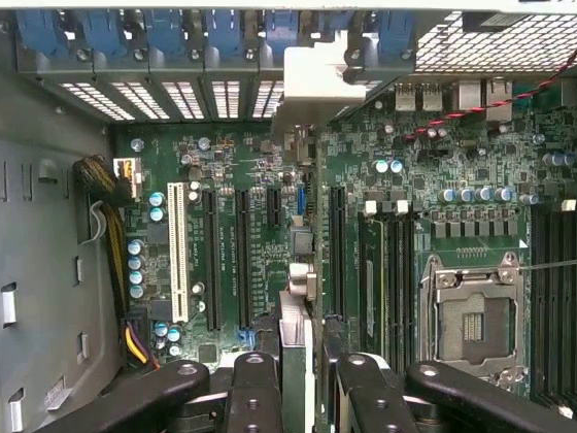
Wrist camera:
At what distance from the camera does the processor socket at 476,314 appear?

28.4 centimeters

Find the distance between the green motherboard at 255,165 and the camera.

26.1 centimeters

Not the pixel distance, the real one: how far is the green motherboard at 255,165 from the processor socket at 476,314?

18.3 centimeters

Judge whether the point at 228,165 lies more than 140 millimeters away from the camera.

yes

